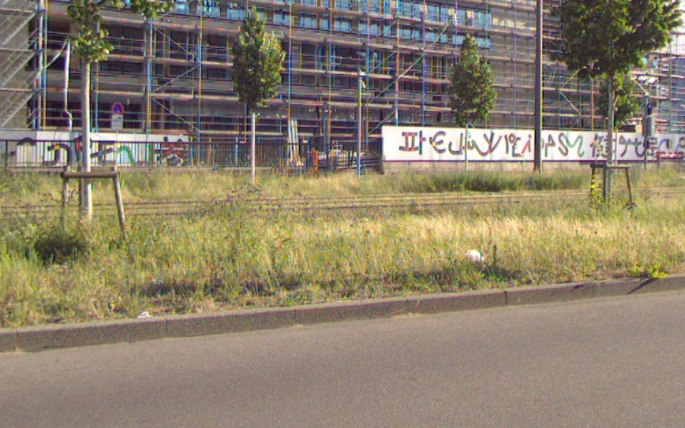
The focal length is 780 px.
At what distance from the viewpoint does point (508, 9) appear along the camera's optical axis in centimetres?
6228

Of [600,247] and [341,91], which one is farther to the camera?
[341,91]

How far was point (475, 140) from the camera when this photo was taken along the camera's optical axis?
51852 mm

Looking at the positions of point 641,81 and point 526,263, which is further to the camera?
point 641,81

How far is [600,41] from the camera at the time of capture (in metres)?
13.9

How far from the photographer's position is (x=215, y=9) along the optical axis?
47.7 meters

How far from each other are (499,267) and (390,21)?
4974cm

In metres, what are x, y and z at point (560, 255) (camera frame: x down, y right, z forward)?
(0.43, 2.40, 8.71)

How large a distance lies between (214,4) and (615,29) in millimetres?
36929

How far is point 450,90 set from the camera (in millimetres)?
33896

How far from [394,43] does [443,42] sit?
5.11 meters

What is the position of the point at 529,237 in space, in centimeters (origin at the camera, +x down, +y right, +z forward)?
(28, 249, 1047)

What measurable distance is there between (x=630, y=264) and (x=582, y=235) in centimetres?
201

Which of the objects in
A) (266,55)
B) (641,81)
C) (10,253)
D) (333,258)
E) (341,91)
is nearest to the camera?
(333,258)

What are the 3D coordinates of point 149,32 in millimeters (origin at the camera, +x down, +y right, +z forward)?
(-10469, -11572, 45577)

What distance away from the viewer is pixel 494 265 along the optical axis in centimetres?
783

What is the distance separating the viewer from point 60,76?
4297 centimetres

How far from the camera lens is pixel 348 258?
8.20 m

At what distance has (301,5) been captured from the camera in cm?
5082

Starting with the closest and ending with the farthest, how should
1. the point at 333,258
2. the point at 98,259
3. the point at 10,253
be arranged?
the point at 98,259
the point at 333,258
the point at 10,253

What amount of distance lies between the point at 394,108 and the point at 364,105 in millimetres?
2138

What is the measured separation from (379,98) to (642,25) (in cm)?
4156

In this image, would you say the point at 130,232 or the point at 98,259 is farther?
the point at 130,232
